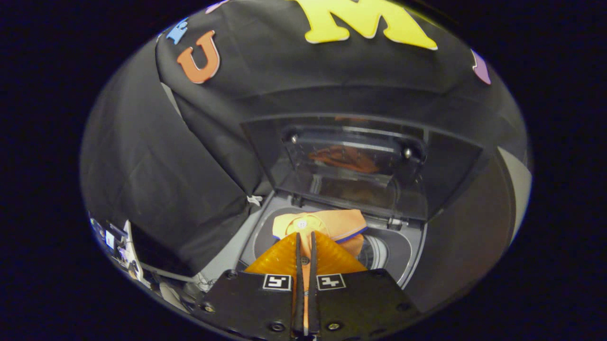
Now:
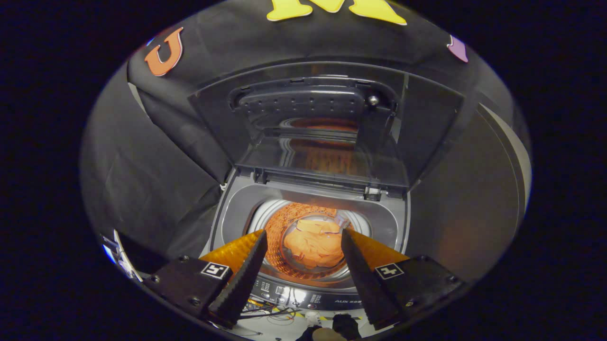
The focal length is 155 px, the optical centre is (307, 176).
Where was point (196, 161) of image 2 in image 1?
[227, 172]
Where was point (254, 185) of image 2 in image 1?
[290, 208]
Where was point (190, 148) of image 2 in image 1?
[224, 159]
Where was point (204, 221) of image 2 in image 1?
[225, 228]
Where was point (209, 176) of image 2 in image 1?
[238, 187]
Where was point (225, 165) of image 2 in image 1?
[255, 179]
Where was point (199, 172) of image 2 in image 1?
[229, 182]
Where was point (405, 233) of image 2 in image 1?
[417, 258]
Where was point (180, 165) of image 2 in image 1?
[212, 173]
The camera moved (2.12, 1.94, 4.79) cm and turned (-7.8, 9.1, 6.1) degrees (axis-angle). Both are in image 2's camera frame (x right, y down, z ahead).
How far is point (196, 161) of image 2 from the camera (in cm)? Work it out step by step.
In image 1: (227, 172)
Lens distortion: too large to triangulate
Depth ≈ 81.6 cm
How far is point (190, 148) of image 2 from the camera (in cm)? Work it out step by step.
In image 1: (224, 159)
Lens distortion: too large to triangulate
Depth ≈ 74.1 cm
